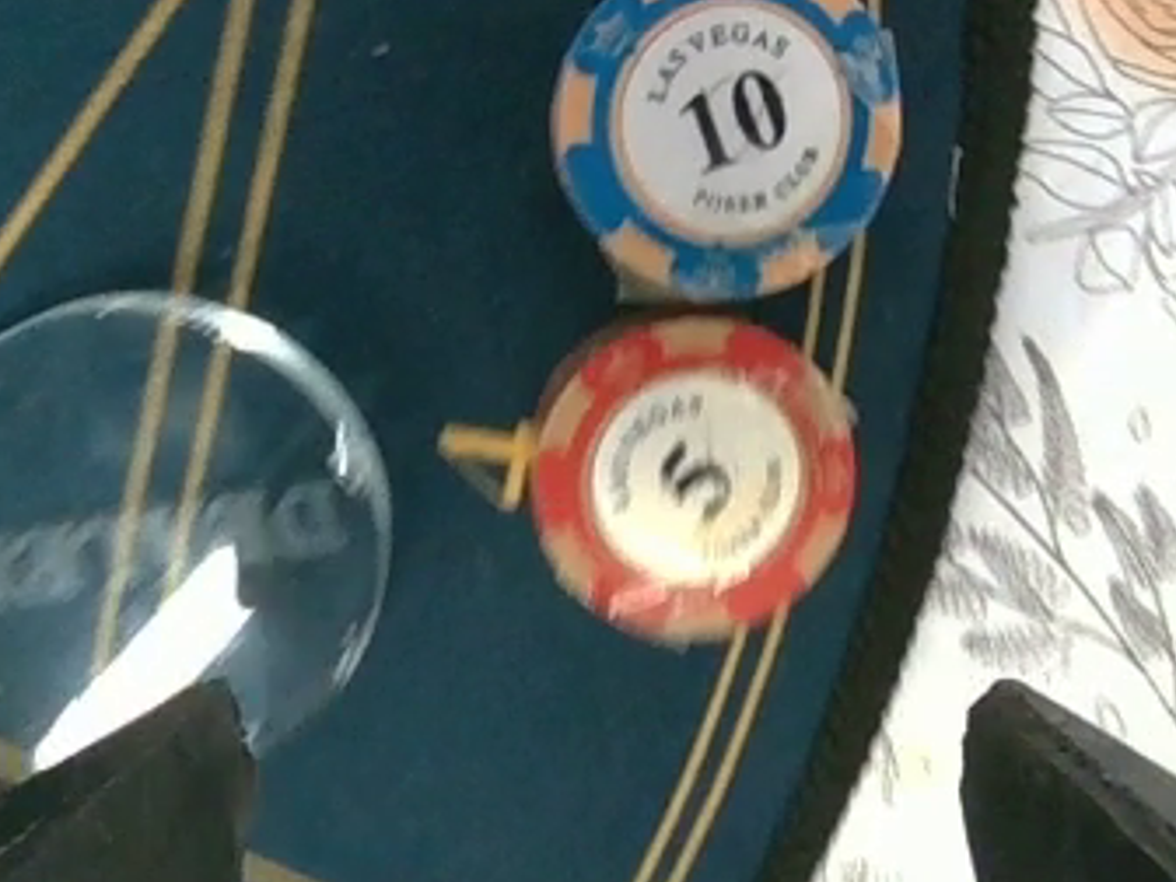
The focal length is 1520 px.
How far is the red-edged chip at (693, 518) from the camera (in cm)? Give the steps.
True size: about 4.1 cm
Opposite edges: (693, 316), (693, 638)
Size in the image = 638 - 316 = 322 px
Depth = focal length * true size / size in the image = 1520 * 4.1 / 322 = 19.4 cm
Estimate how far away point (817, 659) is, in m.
0.21
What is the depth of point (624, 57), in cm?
17.3
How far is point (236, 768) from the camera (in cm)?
14.5
